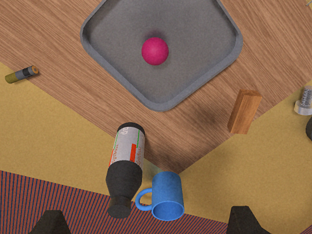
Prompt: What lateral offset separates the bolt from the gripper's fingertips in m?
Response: 0.252 metres right

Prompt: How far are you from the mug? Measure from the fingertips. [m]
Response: ~0.354 metres

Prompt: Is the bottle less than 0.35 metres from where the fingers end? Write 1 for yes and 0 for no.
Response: 1

